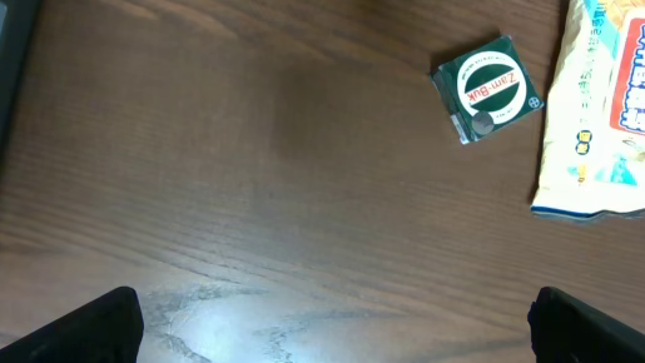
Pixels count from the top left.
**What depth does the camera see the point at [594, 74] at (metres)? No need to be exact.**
0.29 metres

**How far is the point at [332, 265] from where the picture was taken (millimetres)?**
310 millimetres

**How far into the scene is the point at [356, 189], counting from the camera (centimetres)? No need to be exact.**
31 centimetres

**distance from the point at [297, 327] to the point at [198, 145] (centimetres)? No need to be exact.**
15 centimetres

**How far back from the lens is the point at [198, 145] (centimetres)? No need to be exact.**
30 centimetres

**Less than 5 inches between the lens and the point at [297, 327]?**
no

